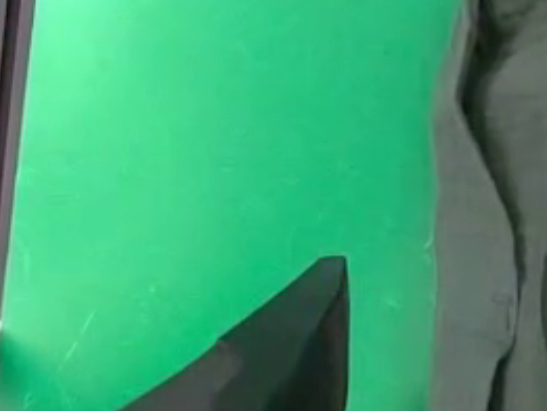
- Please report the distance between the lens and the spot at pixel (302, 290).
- 9.0 centimetres.
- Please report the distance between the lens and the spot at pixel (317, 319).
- 8.0 centimetres.
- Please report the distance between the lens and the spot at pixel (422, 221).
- 23.5 centimetres.
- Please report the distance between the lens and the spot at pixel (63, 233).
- 29.3 centimetres.
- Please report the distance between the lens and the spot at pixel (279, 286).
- 26.1 centimetres.
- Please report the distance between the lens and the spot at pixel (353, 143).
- 23.9 centimetres.
